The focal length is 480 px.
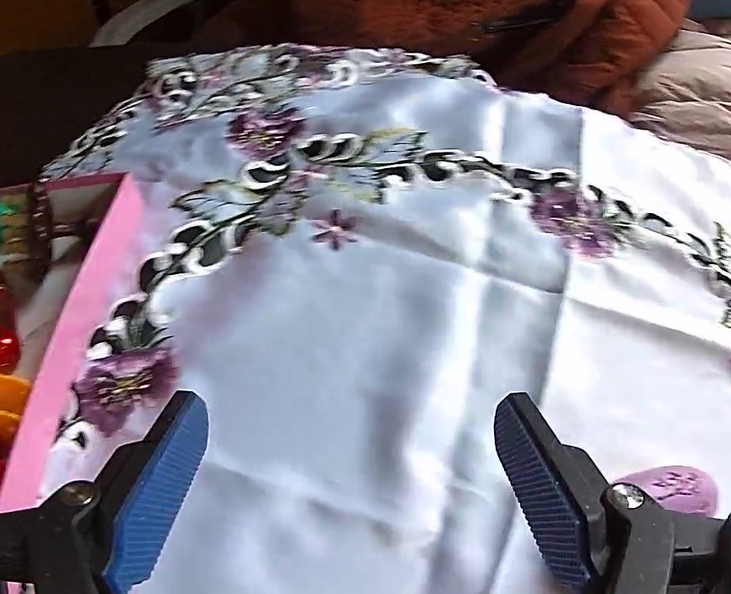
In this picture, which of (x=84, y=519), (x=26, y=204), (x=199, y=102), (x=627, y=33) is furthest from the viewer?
(x=627, y=33)

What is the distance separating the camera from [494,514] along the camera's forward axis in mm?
180

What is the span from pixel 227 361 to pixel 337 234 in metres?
0.096

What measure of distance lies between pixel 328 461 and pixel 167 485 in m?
0.113

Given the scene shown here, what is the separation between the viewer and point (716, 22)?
0.557m

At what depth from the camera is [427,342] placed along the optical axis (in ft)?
0.757

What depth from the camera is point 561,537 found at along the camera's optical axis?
0.074 m

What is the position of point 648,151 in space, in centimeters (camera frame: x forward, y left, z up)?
(32.6, -23.2, 11.5)

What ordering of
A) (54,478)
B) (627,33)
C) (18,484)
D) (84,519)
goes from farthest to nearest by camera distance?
(627,33)
(54,478)
(18,484)
(84,519)

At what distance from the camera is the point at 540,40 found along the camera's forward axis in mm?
504

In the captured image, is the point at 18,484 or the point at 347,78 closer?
the point at 18,484

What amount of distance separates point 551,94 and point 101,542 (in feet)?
1.949

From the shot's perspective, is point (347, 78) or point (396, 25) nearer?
point (347, 78)

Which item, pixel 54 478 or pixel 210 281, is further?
pixel 210 281

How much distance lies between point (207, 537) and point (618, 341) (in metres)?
0.221

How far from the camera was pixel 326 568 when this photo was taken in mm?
167

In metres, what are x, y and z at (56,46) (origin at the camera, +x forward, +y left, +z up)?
(0.902, 0.789, 0.632)

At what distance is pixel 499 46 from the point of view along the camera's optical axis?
0.529 meters

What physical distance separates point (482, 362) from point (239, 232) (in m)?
0.163

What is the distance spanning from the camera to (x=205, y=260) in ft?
0.886

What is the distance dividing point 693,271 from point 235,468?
290 mm

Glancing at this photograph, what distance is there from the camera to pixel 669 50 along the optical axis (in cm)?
49.8

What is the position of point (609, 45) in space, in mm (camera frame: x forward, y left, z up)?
(471, -306, 305)
